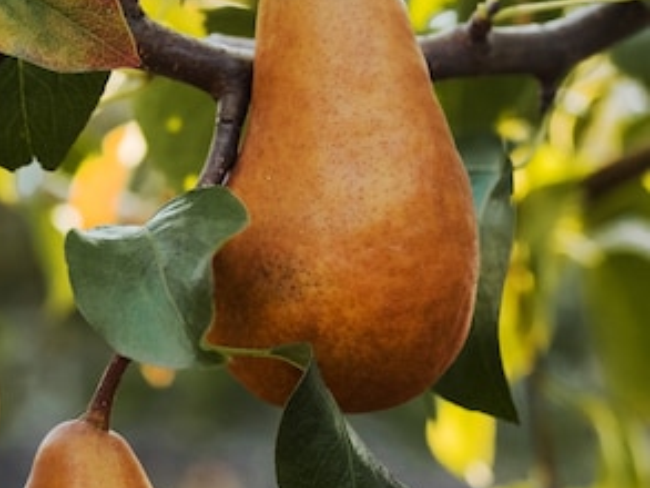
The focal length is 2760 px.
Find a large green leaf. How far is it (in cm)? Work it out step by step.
Position in the image: (493, 267)
Edge pixels: (480, 409), (493, 138)
Apparent size = √((493 − 480)² + (409 − 138)²) = 271 px
Real size ≈ 6.5 cm
Distance = focal length × real size / apparent size = 2760 × 6.5 / 271 = 66.2 cm
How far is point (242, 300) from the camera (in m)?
0.56
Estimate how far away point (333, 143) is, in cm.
56.5
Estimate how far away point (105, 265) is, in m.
0.53
